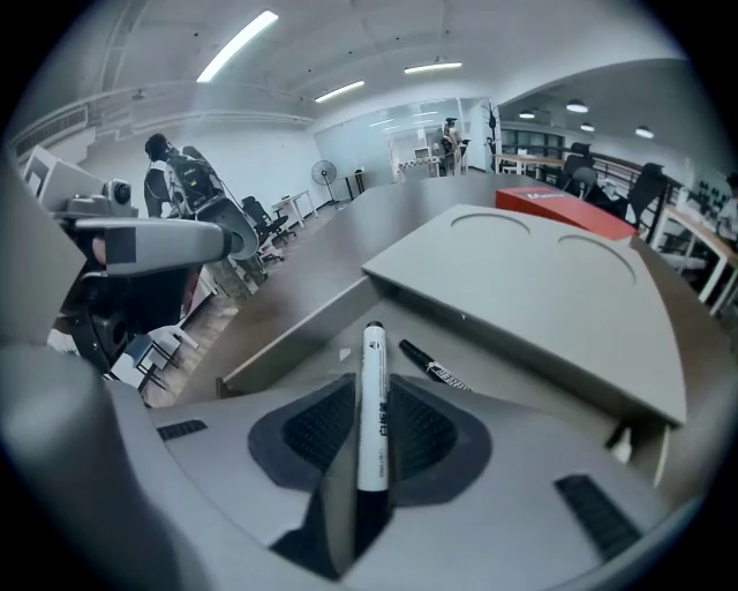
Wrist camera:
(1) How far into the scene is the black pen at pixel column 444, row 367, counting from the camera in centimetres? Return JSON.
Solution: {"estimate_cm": 10.2}
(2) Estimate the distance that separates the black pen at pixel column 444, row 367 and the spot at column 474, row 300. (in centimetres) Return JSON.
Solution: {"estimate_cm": 4.7}
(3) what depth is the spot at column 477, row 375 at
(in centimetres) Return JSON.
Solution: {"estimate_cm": 9.2}
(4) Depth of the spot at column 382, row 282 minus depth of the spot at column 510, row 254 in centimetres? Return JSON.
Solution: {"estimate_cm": 4.7}
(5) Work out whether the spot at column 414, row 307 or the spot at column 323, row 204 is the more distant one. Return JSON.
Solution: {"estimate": "spot at column 323, row 204"}
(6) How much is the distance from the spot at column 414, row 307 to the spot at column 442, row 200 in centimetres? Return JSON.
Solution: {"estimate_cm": 41.2}
